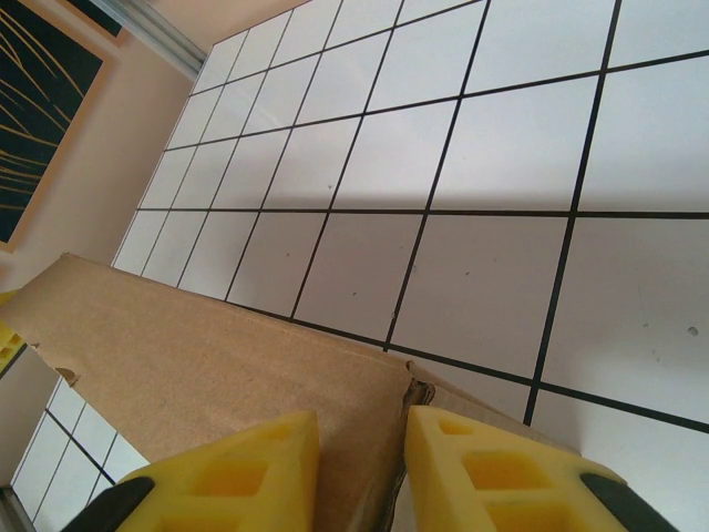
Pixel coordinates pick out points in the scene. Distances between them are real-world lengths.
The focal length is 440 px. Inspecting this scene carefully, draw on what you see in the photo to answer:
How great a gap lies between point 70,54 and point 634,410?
79.2cm

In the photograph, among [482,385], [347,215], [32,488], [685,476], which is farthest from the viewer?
[32,488]

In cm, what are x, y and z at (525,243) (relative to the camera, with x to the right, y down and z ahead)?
(10.4, -1.7, 26.4)

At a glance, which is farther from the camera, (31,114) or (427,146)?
(31,114)

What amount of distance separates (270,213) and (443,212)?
19.5cm

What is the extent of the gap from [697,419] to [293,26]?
1.900 feet

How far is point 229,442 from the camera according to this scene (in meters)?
0.075

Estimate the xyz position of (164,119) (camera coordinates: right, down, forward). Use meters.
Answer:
(-0.319, -0.255, 0.732)

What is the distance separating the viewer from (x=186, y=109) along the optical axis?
676mm

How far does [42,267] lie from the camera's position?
62.0 centimetres

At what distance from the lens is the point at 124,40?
0.684 meters

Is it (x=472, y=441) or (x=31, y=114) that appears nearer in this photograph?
(x=472, y=441)

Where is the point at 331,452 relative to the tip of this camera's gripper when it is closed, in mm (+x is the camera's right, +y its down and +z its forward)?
(-7, 6, 3)

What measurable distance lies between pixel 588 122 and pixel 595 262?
0.093 metres

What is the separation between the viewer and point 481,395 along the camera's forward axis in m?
0.247

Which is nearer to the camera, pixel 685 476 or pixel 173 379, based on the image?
pixel 173 379

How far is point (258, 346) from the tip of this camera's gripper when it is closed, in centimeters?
5.4

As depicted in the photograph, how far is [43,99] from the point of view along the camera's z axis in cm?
61.3

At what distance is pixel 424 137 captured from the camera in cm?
34.6

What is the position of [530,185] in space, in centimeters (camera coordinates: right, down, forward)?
(11.1, -5.4, 27.6)

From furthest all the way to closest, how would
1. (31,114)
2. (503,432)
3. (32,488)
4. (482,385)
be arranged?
(31,114)
(32,488)
(482,385)
(503,432)

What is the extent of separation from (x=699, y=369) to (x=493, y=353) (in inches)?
3.70

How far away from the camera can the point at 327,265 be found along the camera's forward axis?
0.360 metres

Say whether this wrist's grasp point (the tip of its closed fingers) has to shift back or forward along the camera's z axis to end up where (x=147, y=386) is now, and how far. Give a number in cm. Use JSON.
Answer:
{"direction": "forward", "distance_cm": 6.1}

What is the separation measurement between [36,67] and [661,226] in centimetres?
75.9

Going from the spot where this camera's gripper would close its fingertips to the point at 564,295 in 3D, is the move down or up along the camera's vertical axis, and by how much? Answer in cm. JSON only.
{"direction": "up", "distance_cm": 2.1}

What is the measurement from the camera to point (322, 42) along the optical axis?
49.9 centimetres
